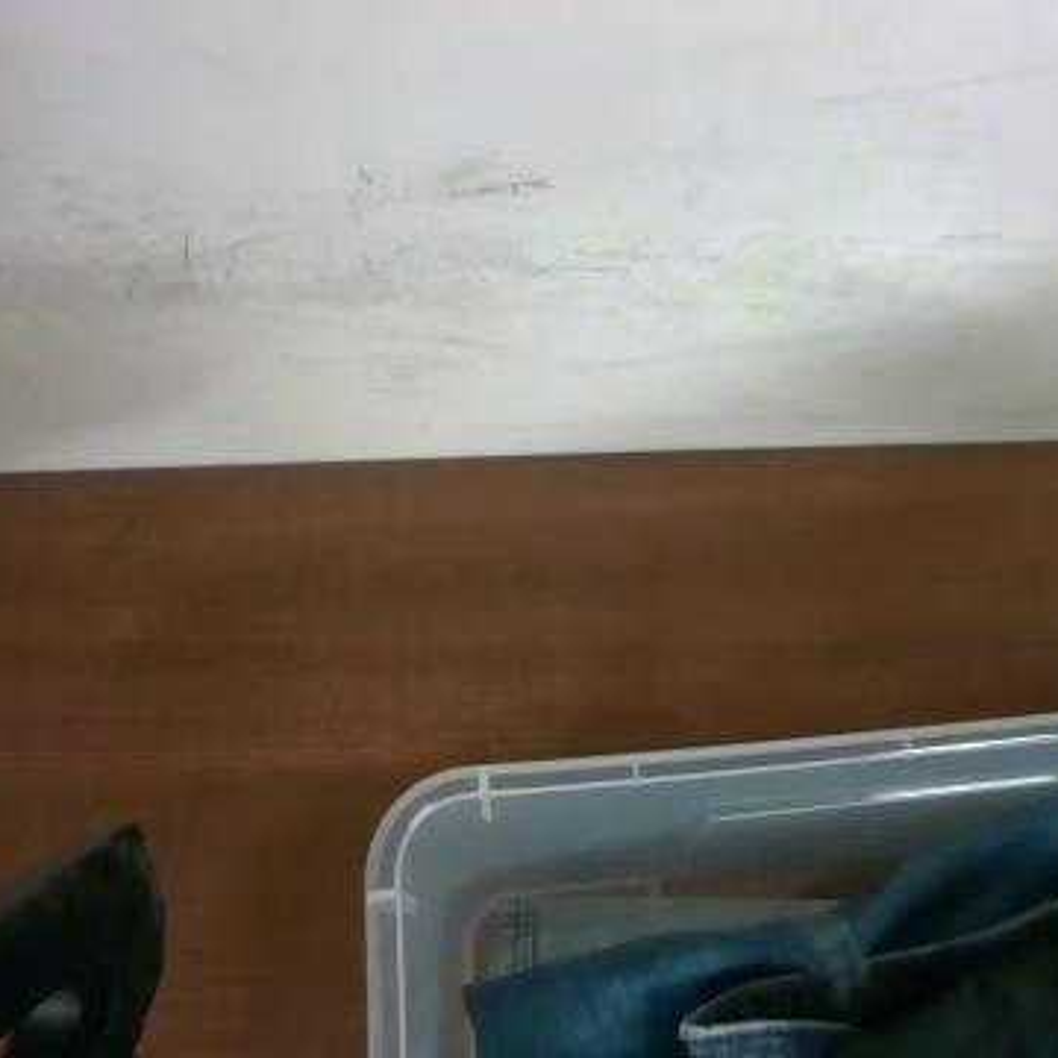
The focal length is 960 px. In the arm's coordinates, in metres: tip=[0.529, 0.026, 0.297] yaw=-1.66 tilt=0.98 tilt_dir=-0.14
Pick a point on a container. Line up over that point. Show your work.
Container: at (642, 821)
Spot straight below the gripper: (568, 1002)
Gap right in the image ≈ 0.021 m
Gap up in the image ≈ 0.049 m
Image right, in the arm's axes = (cos(yaw), sin(yaw)) = (cos(-1.66), sin(-1.66)) = (-0.089, -0.996)
Image up, in the arm's axes = (-sin(yaw), cos(yaw)) = (0.996, -0.089)
Move = gap right × image right + gap up × image up = 0.021 × (-0.089, -0.996) + 0.049 × (0.996, -0.089) = (0.047, -0.025) m
Target = tip + move = (0.529, 0.026) + (0.047, -0.025) = (0.576, 0.001) m
Distance to move = √(0.047² + (-0.025)²) = 0.053 m
Already lined up (within 0.02 m)? 0.053 ≥ 0.02, so no
